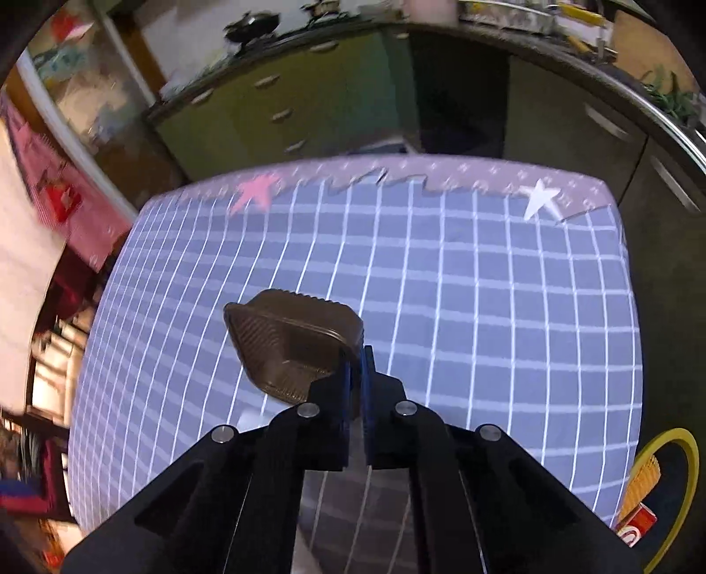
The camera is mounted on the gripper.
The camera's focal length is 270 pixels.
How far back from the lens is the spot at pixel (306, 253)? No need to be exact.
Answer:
21 cm
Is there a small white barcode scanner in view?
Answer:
nope
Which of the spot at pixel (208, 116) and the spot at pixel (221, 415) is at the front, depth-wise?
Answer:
the spot at pixel (221, 415)
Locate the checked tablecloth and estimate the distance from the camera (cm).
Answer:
(486, 309), 15 cm
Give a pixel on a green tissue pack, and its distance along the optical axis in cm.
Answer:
I can't see the green tissue pack here.
